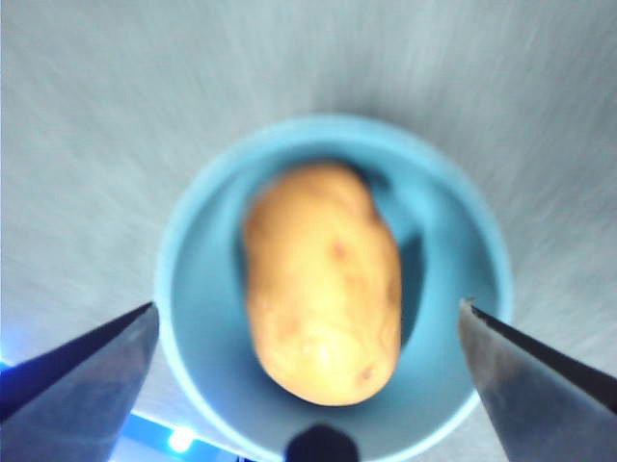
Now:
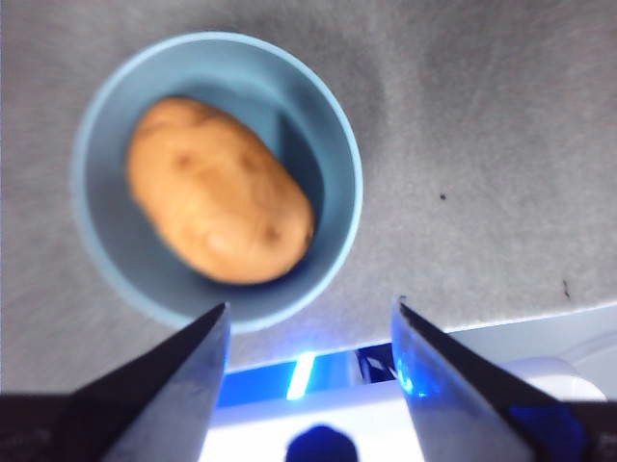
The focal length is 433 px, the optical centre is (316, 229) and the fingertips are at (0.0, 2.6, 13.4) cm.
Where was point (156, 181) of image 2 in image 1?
[298, 251]
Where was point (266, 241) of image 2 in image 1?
[362, 378]
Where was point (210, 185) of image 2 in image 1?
[352, 295]
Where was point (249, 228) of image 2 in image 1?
[358, 359]
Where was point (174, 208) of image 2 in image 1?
[300, 293]
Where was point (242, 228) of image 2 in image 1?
[353, 356]
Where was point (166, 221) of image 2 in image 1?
[275, 298]
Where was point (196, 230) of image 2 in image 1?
[304, 328]
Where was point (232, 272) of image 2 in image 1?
[301, 384]
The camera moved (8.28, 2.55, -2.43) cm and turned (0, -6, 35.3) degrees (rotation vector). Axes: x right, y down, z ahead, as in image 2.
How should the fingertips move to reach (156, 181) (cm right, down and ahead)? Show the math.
Same point in image 1: (298, 251)
Lens distortion: small
Without the rotation = (298, 251) rotated by (0, 6, -35.3) degrees = (357, 244)
Disparity in x = 357 - 156 = 201 px
Pixels from centre = 357 - 316 = 41 px
Depth = (focal length * move right - pixels from centre * move ahead) / disparity = (433 * 8.28 - 41 * (-2.43)) / 201 = (3585.24 - (-99.63)) / 201 = 3684.87 / 201 = 18.3 cm
Right of the camera = (x - centre x) * depth / focal length = (156 - 316) * 18.3 / 433 = -6.8 cm
Down from the camera = (y - centre y) * depth / focal length = (181 - 229) * 18.3 / 433 = -2.0 cm
Offset = (right, down, depth) - fingertips = (-6.8, -2.0, 18.3) - (0.0, 2.6, 13.4) = (-6.8, -4.6, 4.9) cm
Between the fingers? no
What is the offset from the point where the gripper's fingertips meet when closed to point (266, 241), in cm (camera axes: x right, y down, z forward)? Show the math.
Same point in image 1: (362, 378)
Lens distortion: small
Without the rotation = (362, 378) rotated by (0, 6, -35.3) degrees = (486, 313)
Disparity in x = 486 - 266 = 220 px
Pixels from centre = 486 - 316 = 170 px
Depth = (focal length * move right - pixels from centre * move ahead) / disparity = (433 * 8.28 - 170 * (-2.43)) / 220 = (3585.24 - (-413.1)) / 220 = 3998.34 / 220 = 18.2 cm
Right of the camera = (x - centre x) * depth / focal length = (266 - 316) * 18.2 / 433 = -2.1 cm
Down from the camera = (y - centre y) * depth / focal length = (241 - 229) * 18.2 / 433 = 0.5 cm
Offset = (right, down, depth) - fingertips = (-2.1, 0.5, 18.2) - (0.0, 2.6, 13.4) = (-2.1, -2.1, 4.8) cm
Between the fingers? no
